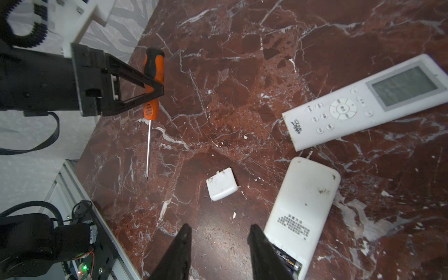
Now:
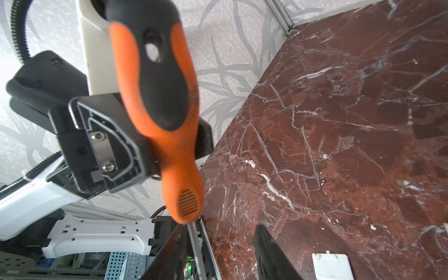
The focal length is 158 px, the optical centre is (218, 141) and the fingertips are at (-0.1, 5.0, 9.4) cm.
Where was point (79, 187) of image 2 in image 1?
out of view
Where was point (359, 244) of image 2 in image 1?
[237, 154]
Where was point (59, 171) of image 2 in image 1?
out of view
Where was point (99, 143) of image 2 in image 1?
out of view
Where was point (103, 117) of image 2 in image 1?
out of view
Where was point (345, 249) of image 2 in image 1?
[229, 163]
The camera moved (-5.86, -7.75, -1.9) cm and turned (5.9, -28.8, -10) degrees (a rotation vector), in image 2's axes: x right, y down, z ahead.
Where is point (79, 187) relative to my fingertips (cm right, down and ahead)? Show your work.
In image 1: out of view, so can't triangulate
Depth ≈ 11.9 cm
Right of the camera ≈ -10.4 cm
Down from the camera ≈ 3.3 cm
Offset = (right, down, depth) − fingertips = (-10.4, 3.3, 11.9) − (-0.1, 5.0, 9.4) = (-10.3, -1.7, 2.5) cm
Between the fingers? no
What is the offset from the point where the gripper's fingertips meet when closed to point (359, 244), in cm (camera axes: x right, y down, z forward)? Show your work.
In image 1: (237, 154)
Lens distortion: small, but non-square pixels can throw off triangulation
Depth ≈ 22.6 cm
Right of the camera ≈ 20.3 cm
Down from the camera ≈ 13.9 cm
Offset = (right, down, depth) − fingertips = (20.3, 13.9, 22.6) − (-0.1, 5.0, 9.4) = (20.4, 8.9, 13.2) cm
Between the fingers? no
